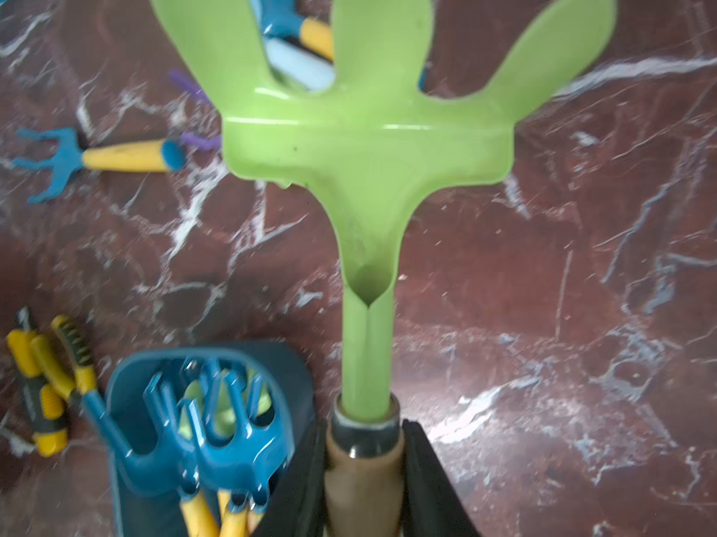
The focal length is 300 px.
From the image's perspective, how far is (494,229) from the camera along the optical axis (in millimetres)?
223

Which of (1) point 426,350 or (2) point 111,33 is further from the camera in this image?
(2) point 111,33

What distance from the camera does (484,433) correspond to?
234 millimetres

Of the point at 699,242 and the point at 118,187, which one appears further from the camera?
the point at 118,187

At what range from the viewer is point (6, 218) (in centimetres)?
36.1

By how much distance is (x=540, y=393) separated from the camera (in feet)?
0.73

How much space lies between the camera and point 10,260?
0.36 metres

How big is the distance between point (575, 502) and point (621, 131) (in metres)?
0.25

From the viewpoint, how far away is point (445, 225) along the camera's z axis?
23.2 centimetres

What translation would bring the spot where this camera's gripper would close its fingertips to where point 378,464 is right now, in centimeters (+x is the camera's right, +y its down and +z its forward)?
(0.3, -0.4, -2.1)

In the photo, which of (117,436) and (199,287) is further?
(199,287)

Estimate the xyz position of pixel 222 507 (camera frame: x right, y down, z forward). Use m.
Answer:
(-0.119, 0.196, 0.270)

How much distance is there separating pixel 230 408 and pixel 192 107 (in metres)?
0.26

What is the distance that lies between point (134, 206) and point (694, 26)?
1.522 feet

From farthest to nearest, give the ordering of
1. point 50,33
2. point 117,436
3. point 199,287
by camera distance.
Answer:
1. point 50,33
2. point 199,287
3. point 117,436

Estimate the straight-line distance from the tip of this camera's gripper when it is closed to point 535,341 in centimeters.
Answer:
17.9

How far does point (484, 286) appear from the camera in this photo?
0.746 feet

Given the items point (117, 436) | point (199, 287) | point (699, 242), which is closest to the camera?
point (699, 242)

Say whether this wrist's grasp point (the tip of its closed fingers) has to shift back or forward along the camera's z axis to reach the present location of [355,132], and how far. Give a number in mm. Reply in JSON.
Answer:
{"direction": "back", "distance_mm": 18}

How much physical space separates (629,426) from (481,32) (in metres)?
0.28

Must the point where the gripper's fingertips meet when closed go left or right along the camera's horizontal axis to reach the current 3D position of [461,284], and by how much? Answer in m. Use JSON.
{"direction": "right", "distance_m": 0.078}

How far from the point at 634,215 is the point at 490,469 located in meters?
0.20

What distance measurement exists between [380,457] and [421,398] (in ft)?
0.60

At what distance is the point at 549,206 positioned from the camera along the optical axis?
0.698 ft

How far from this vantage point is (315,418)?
0.890 feet

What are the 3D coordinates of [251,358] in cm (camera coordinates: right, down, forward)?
(-7.4, 5.8, 21.0)

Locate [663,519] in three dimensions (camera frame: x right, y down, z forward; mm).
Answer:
(209, 161, 207)
